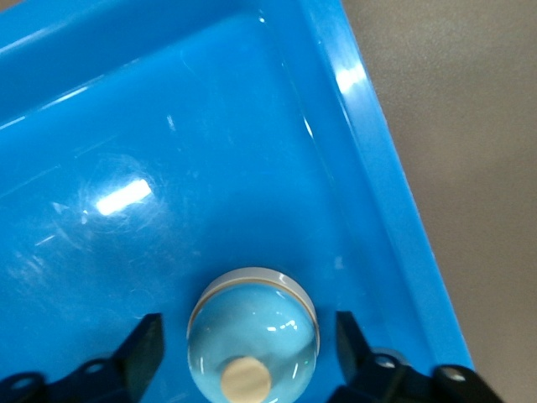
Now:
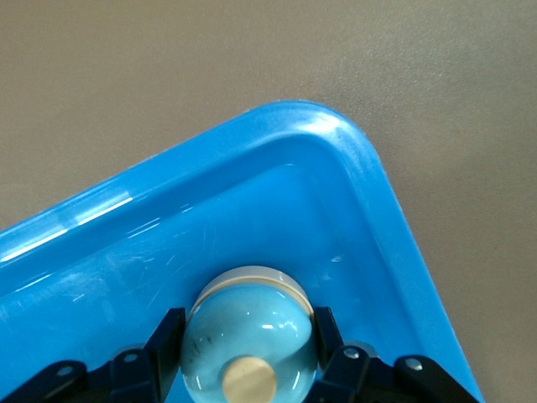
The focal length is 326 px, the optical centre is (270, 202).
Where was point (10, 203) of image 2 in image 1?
out of view
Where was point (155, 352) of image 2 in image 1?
on the gripper
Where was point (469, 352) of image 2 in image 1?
[430, 229]
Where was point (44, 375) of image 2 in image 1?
on the gripper
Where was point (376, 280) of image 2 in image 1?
[332, 133]
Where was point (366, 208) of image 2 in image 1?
[317, 32]
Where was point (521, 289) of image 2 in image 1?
[487, 164]
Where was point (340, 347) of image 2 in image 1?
on the gripper
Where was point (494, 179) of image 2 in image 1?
[466, 42]
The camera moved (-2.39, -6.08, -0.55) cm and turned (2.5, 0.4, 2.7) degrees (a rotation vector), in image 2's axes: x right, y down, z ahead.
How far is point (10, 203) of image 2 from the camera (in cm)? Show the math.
Match in image 1: out of view, so can't triangulate
Estimated depth ≈ 16.1 cm
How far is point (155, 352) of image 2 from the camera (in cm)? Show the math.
Match in image 1: it moves with the camera, so can't triangulate
Estimated depth ≈ 11.8 cm
